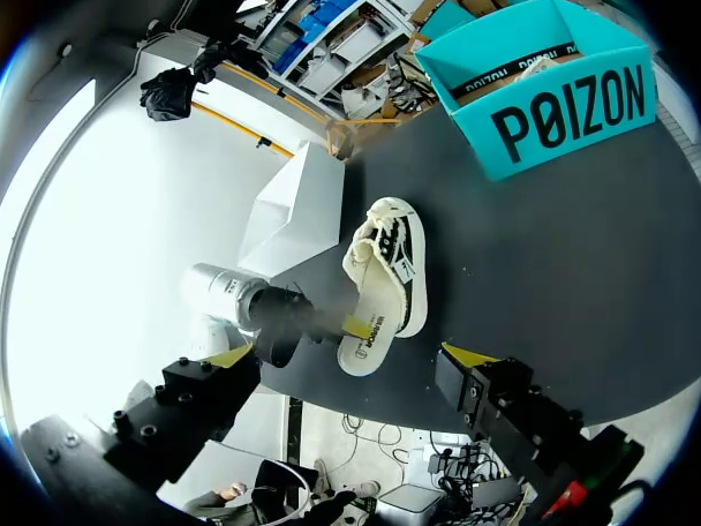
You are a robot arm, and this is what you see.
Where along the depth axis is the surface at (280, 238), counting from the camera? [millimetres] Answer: 582
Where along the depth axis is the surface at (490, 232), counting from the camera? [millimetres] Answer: 317
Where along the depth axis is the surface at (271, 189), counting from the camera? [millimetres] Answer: 819
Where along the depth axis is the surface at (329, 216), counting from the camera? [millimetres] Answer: 607
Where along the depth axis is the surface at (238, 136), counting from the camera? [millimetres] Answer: 1792
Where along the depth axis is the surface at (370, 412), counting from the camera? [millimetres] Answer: 366
